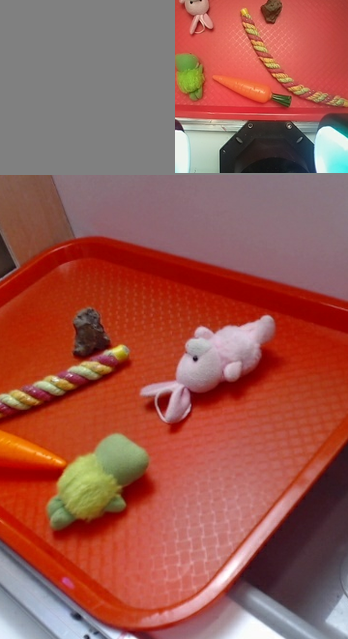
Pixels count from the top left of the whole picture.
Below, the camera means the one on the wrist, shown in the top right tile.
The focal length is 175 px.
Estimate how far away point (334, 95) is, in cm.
29.2
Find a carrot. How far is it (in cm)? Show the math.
Pixel: (248, 89)
Edge pixels: (218, 82), (290, 100)
Span in the image = sqrt((290 - 218)**2 + (100 - 82)**2) = 74 px
Physical span ~ 12.5 cm
Distance from the camera = focal length * physical span / span in the image = 175 * 12.5 / 74 = 29.6 cm
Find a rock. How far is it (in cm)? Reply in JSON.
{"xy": [272, 9], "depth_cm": 28.8}
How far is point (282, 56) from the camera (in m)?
0.303
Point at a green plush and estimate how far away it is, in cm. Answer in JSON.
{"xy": [188, 76], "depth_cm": 28.3}
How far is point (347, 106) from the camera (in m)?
0.282
